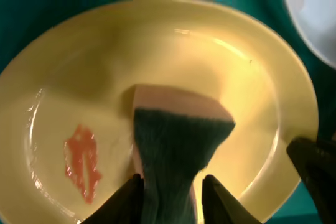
In this picture, how far from the camera is the sponge at 172,143? Round it. Say it as you would aloud. Answer: nine centimetres
What two moves in the plane normal to the approach direction would put the TCP in line with the sponge at 172,143? Round it. Say it as you would aloud. Answer: right zero centimetres, up two centimetres
